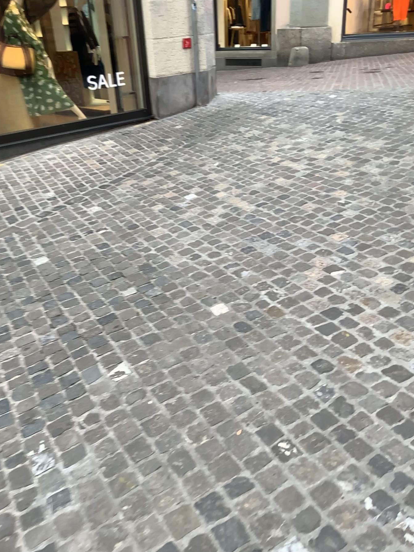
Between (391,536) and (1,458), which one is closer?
(391,536)

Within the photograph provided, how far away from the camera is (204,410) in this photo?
198cm

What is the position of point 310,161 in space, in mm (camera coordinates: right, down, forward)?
(948, -1049, 4513)

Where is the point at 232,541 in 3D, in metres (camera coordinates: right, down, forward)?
(0.08, 0.79, 1.47)

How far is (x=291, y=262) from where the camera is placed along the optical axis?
2.94m

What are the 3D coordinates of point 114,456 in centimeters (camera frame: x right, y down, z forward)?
(-34, 67, 183)

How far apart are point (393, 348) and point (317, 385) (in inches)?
16.0

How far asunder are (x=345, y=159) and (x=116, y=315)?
9.07 feet

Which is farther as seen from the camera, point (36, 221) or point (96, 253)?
point (36, 221)

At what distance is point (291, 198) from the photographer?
12.5ft

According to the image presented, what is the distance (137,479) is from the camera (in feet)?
5.64

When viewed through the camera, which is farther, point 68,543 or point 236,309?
point 236,309

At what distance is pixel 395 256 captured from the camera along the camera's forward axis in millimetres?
2827

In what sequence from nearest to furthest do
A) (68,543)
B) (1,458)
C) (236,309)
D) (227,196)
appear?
(68,543) < (1,458) < (236,309) < (227,196)

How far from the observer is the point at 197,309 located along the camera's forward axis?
8.67ft

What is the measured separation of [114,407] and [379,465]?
1.05 meters

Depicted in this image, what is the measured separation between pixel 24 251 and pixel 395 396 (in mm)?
2858

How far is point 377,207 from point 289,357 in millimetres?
1715

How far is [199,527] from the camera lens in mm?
1523

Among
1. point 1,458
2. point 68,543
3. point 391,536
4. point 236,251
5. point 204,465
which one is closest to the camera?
point 391,536

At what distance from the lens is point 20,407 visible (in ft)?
7.05

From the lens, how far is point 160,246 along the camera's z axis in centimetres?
342

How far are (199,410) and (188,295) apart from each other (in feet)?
3.00
